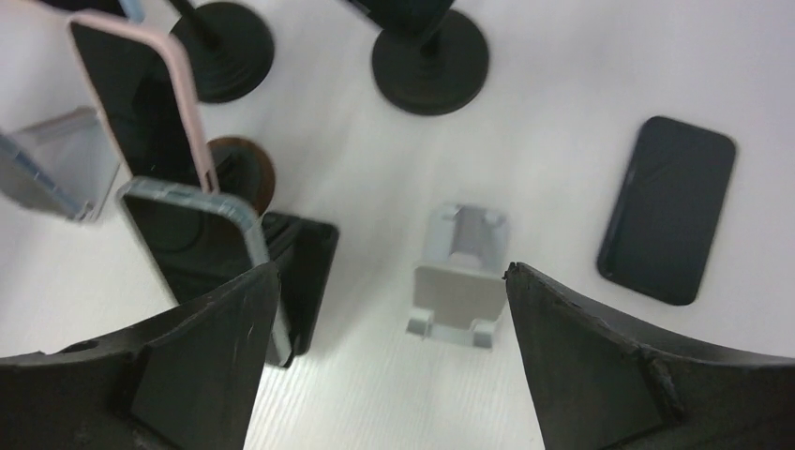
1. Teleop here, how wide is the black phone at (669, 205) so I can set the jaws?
Just about 7.7 cm.
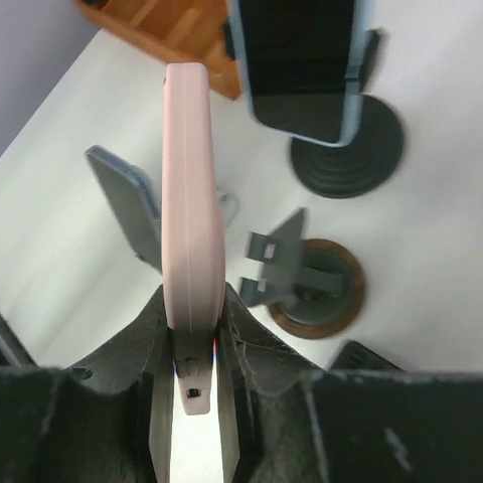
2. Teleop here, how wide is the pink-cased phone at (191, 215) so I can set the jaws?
Just about 1.3 cm.
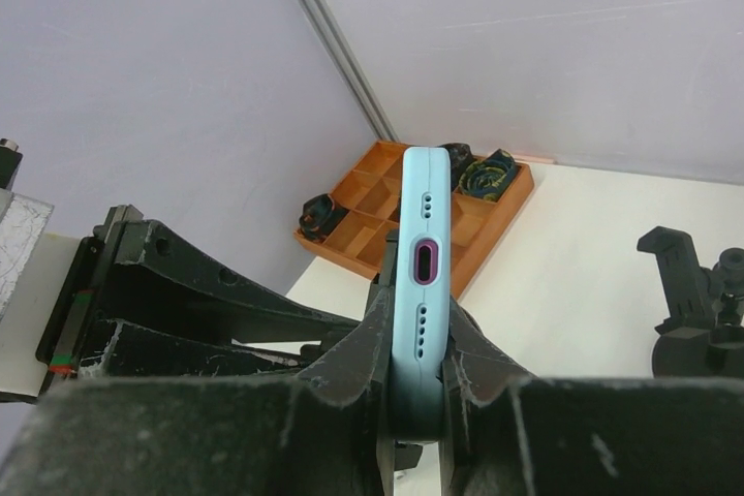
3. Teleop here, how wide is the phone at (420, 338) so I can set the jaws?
Just about 1.3 cm.
